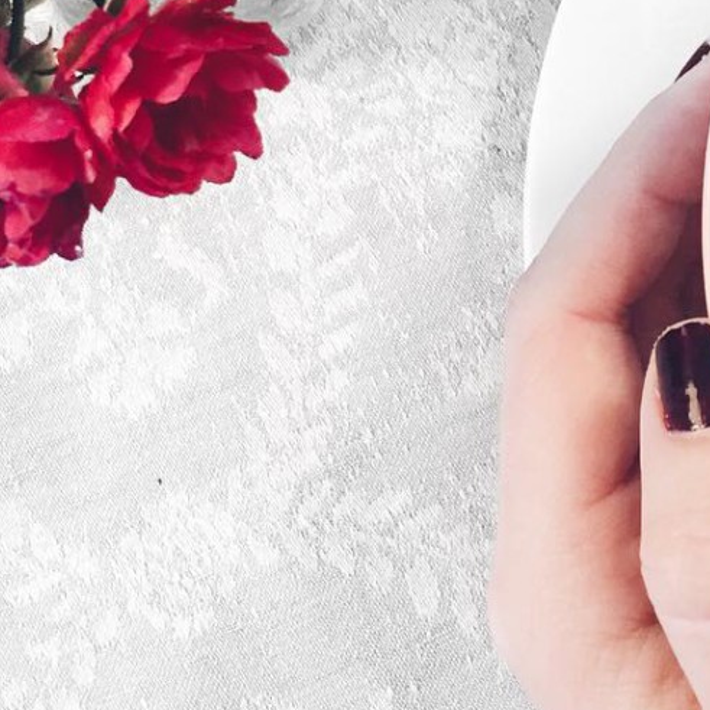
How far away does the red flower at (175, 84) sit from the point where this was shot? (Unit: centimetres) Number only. 30.6
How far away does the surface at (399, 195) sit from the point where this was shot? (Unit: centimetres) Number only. 45.7
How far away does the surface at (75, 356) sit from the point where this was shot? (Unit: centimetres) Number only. 45.5
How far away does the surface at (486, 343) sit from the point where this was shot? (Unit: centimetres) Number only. 45.9
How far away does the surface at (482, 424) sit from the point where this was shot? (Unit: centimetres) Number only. 46.0
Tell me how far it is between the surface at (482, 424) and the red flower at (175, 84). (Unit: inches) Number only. 6.9
